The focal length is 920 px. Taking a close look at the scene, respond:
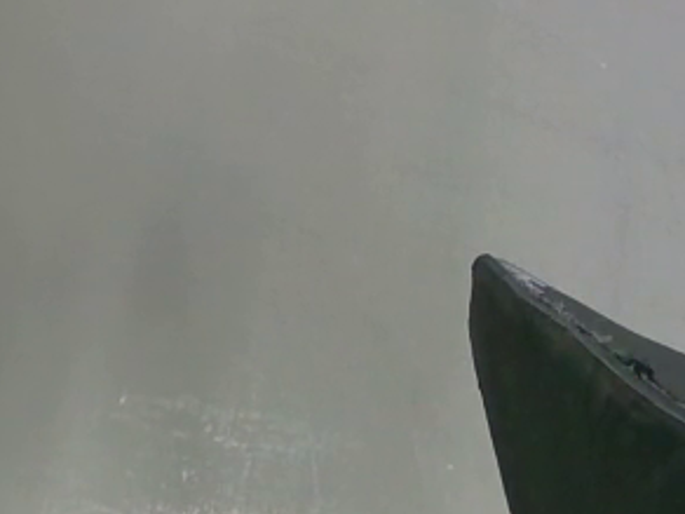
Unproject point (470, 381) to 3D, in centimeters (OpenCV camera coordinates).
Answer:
(4.3, 4.2, 33.5)

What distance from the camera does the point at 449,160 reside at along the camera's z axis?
337 mm

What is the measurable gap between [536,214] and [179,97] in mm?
146

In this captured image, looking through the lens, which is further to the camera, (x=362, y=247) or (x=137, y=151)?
(x=362, y=247)

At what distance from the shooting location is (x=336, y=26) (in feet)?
1.04

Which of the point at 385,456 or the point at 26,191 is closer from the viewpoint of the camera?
the point at 26,191

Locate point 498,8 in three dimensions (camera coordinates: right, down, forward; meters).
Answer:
(0.059, -0.095, 0.354)

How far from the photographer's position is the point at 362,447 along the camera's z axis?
31.0 cm

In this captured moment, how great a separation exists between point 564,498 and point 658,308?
0.931 ft

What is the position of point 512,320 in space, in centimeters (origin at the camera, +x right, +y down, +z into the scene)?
(2.3, 0.8, 13.4)

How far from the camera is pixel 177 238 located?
0.921 feet

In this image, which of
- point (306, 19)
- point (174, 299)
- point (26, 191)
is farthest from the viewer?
point (306, 19)

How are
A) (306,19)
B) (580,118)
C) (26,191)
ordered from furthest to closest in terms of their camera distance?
1. (580,118)
2. (306,19)
3. (26,191)

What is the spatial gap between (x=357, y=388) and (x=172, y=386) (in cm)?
6.5

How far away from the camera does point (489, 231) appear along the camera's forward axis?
13.54 inches

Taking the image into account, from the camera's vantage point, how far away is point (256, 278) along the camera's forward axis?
0.29 meters

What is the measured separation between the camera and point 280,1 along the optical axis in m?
0.30

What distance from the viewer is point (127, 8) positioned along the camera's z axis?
0.28 meters

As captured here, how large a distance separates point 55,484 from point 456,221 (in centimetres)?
16.4

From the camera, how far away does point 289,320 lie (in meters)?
0.30

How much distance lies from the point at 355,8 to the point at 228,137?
7.0 centimetres

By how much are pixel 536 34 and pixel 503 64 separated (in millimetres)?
22
